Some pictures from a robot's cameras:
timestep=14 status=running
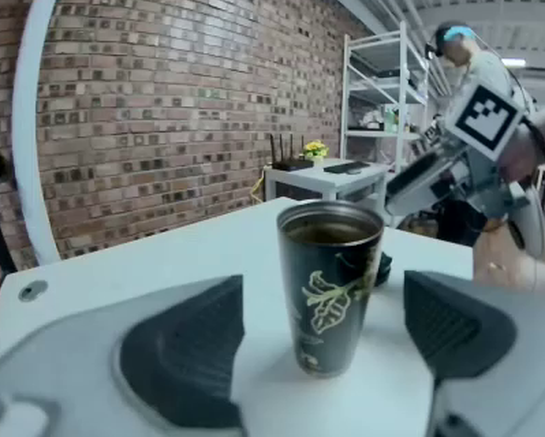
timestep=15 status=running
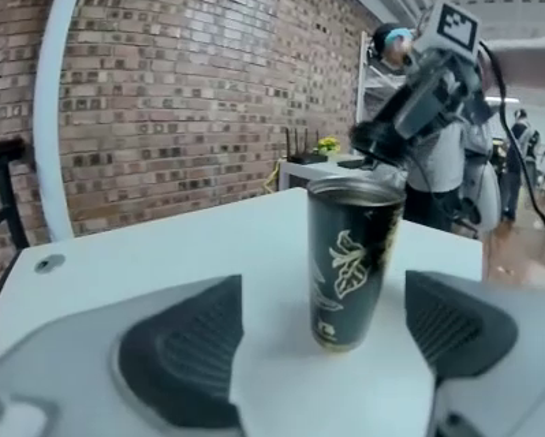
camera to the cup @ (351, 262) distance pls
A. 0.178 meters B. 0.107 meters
A.
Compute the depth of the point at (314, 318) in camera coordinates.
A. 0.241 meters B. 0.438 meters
A.
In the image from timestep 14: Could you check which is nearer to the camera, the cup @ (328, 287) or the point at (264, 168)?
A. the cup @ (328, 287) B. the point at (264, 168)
A.
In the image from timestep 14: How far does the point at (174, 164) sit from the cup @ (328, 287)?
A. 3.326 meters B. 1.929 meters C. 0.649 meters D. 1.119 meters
D.
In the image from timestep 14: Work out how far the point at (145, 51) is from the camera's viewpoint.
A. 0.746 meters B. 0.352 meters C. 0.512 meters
A.
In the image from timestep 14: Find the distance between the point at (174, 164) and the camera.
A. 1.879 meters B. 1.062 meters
B.
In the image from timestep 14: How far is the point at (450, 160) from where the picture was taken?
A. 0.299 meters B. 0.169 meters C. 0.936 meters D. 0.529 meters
B.
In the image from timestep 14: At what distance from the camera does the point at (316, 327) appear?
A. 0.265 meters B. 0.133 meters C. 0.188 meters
C.
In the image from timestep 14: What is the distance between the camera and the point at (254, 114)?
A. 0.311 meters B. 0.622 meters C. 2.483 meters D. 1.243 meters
D.
